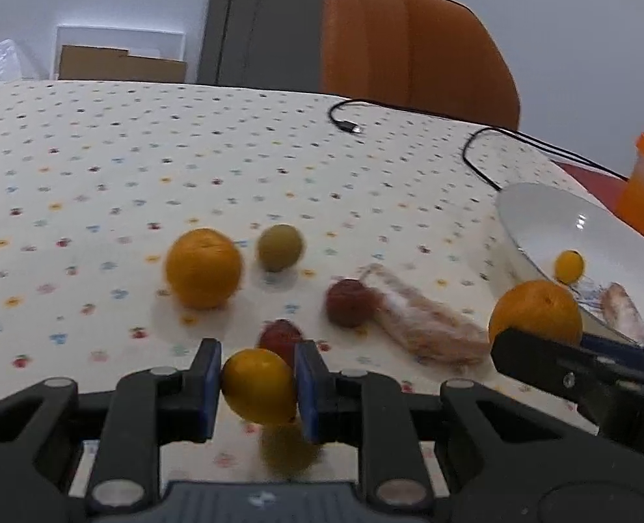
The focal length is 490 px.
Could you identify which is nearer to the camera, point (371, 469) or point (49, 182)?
point (371, 469)

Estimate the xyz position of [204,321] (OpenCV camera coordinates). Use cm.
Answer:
(-5.7, 3.0, 23.0)

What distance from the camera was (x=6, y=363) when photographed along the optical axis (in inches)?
6.81

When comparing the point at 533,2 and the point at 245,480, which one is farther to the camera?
the point at 533,2

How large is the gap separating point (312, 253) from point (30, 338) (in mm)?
170

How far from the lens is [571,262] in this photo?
33.2 cm

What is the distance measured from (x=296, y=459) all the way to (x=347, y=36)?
56.3 cm

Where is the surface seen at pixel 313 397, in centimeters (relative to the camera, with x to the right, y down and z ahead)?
(-0.2, 3.0, 10.5)

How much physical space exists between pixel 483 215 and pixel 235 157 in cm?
21.5

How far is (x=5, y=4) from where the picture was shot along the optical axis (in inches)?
47.84

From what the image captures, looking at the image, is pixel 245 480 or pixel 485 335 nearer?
pixel 245 480

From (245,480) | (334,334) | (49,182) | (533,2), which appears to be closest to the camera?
(245,480)

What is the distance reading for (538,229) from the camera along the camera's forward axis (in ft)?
1.236

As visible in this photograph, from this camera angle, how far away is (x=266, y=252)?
26.4 centimetres

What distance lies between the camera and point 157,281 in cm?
24.3

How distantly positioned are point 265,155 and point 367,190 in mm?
88

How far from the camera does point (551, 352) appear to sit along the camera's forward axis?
14.8 cm

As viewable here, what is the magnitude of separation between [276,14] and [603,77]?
109.8 cm

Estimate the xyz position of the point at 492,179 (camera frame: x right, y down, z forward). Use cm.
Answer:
(17.9, -8.2, 47.7)

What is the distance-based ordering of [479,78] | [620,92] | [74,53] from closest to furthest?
1. [479,78]
2. [620,92]
3. [74,53]

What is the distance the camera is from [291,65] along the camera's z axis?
5.468 ft

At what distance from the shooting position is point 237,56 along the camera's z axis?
1.594 m

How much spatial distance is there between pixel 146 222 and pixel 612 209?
1.838ft
